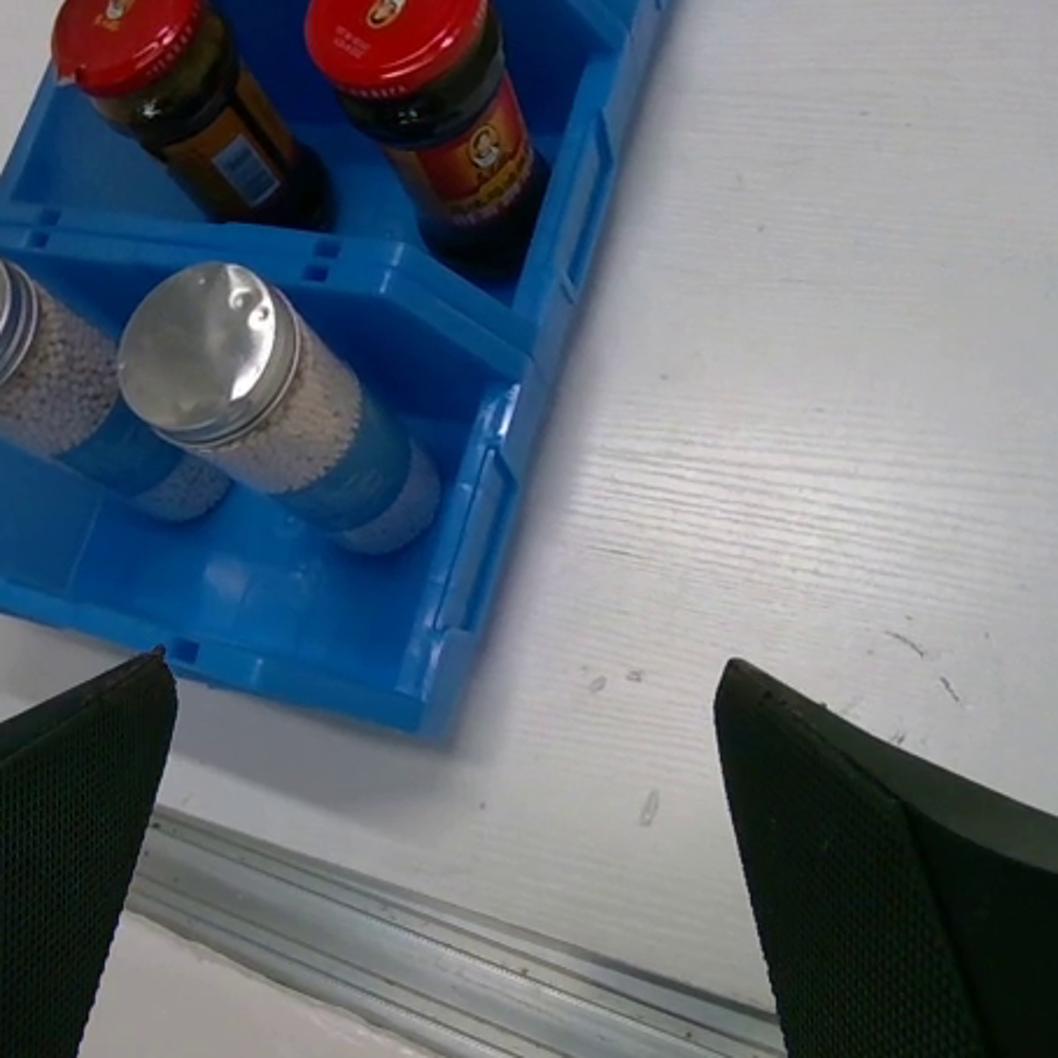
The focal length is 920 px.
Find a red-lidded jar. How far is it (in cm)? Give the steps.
Position in the image: (415, 68)
Endpoints: (387, 152), (510, 75)
Apparent span = sqrt((510 - 387)^2 + (152 - 75)^2) = 145 px
Physical span: about 5.3 cm
Distance from the camera = focal length * physical span / apparent span = 920 * 5.3 / 145 = 33.6 cm
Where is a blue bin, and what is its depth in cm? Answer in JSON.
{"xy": [259, 607], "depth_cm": 42.7}
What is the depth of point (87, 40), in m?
0.354
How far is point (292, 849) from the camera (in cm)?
39.7
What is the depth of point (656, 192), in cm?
42.2
